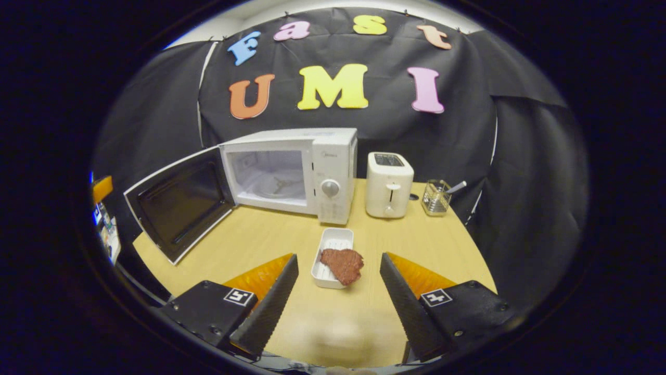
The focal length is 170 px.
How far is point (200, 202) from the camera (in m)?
0.357
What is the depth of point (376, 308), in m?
0.219
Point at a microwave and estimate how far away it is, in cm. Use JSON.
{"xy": [283, 170], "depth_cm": 64.7}
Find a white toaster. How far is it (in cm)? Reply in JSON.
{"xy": [389, 168], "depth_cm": 42.7}
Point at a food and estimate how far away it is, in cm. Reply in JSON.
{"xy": [343, 261], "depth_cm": 27.2}
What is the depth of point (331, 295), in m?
0.252
